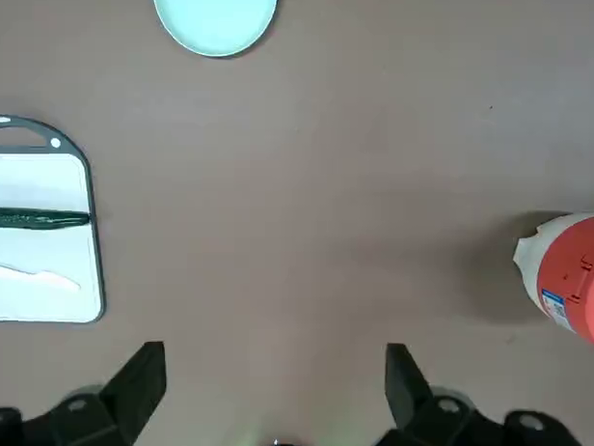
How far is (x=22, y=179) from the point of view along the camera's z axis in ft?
2.082

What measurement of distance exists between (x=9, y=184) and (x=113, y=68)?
0.274 m

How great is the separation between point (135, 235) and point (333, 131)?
0.380 m

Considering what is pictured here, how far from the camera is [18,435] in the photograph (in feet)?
0.303

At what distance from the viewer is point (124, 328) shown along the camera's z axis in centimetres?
68.6

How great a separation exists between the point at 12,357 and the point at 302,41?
0.785 meters

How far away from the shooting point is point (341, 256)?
63.6cm

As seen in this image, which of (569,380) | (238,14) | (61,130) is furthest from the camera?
(569,380)

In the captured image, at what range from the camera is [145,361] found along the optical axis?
0.403ft

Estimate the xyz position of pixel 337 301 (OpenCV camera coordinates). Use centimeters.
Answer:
(7.2, 13.8, 65.3)

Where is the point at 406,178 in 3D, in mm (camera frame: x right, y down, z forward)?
(177, -72, 605)

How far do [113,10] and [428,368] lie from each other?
795 mm

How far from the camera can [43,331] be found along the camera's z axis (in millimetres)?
696

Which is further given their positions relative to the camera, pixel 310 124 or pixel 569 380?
pixel 569 380

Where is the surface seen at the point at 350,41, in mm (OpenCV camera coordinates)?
(82, -275, 570)

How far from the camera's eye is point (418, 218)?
0.617 meters

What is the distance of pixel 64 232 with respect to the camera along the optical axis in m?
0.648

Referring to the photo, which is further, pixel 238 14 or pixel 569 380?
pixel 569 380

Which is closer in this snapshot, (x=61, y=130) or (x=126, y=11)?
(x=126, y=11)

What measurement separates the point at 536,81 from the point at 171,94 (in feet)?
1.861

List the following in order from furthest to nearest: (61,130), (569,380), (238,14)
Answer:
1. (569,380)
2. (61,130)
3. (238,14)

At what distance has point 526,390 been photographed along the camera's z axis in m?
0.667
